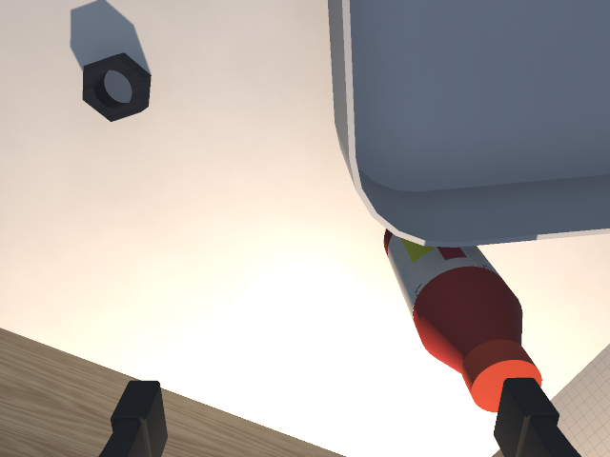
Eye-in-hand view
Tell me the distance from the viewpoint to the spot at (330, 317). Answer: 35.1 centimetres
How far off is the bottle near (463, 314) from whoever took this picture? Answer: 21.7 centimetres
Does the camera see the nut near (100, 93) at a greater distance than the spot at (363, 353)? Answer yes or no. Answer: No
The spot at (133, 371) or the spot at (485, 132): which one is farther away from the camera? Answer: The spot at (133, 371)
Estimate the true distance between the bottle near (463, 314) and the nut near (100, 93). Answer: 22.9 centimetres
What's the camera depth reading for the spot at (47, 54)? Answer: 26.5 centimetres
